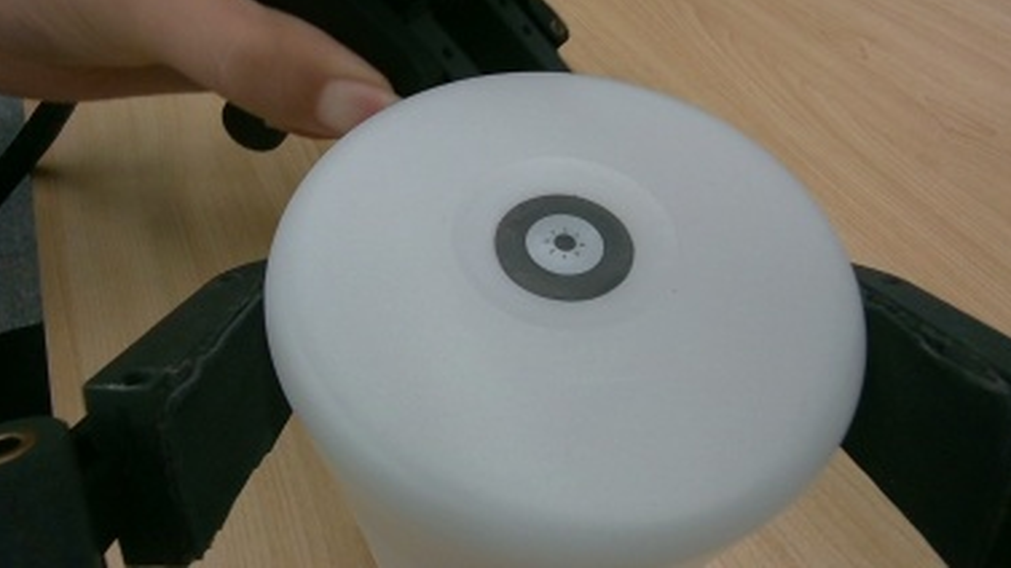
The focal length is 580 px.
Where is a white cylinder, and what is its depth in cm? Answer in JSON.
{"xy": [564, 312], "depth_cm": 7.0}
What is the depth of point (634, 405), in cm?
6.3
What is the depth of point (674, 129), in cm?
8.9
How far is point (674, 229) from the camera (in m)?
0.078
